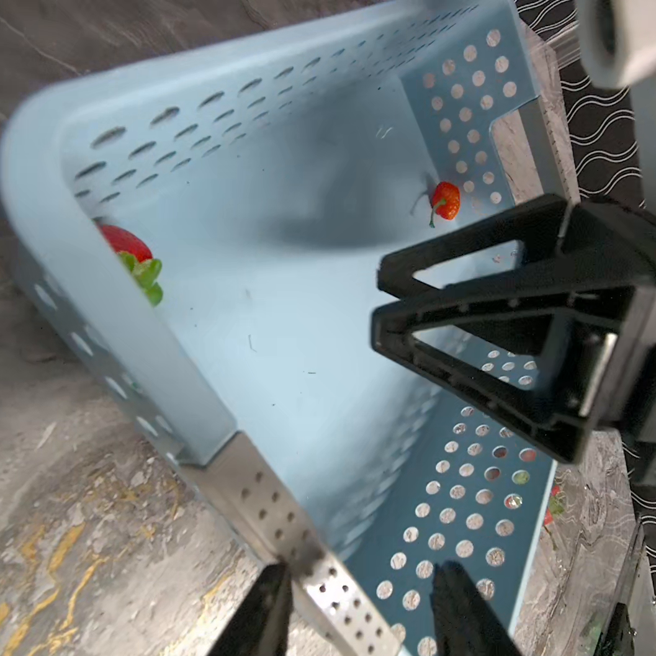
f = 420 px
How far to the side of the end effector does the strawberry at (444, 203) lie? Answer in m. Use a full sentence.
Taken left-right from the claw, the strawberry at (444, 203) is located 0.056 metres to the right.
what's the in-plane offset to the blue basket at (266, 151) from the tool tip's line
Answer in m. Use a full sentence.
Centering the claw on the blue basket means moving it 0.048 metres to the left and 0.079 metres up.
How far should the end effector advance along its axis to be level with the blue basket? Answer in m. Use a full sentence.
The forward distance from the fingertips along the gripper's axis to the blue basket is 0.155 metres.
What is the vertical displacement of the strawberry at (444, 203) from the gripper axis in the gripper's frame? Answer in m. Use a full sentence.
From the hand camera's perspective, the strawberry at (444, 203) is offset from the gripper centerline by 0.043 metres up.
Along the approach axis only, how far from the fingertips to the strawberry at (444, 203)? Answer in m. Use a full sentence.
Along the gripper's pointing direction, the strawberry at (444, 203) lies ahead of the fingertips by 0.254 metres.
